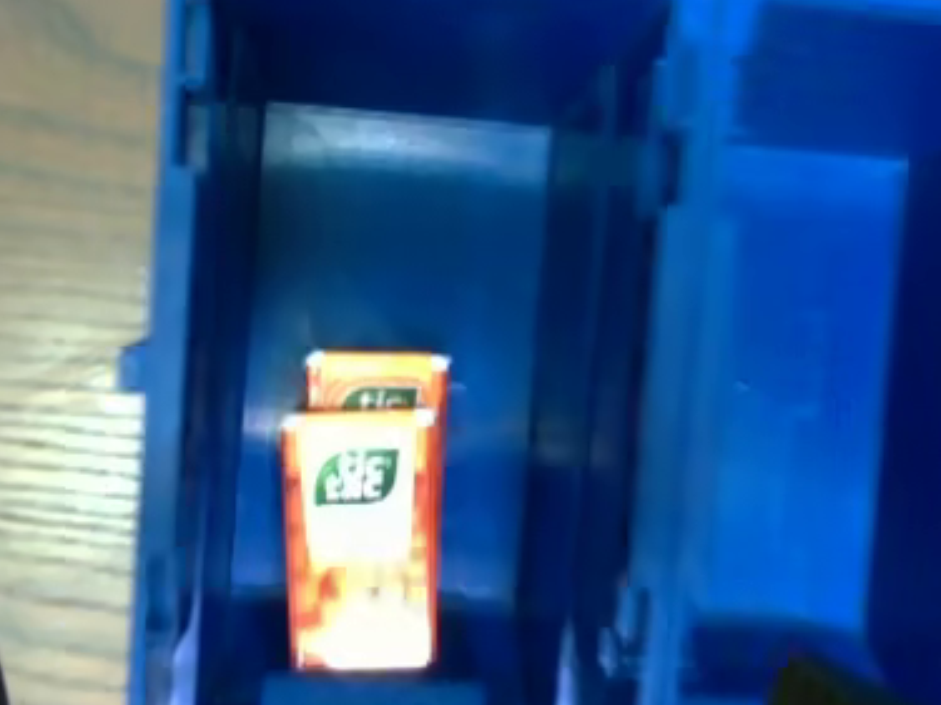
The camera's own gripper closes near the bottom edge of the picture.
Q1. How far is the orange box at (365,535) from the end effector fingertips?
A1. approximately 9.9 centimetres

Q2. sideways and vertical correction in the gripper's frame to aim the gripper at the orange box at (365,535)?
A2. left 0.7 centimetres, down 4.2 centimetres

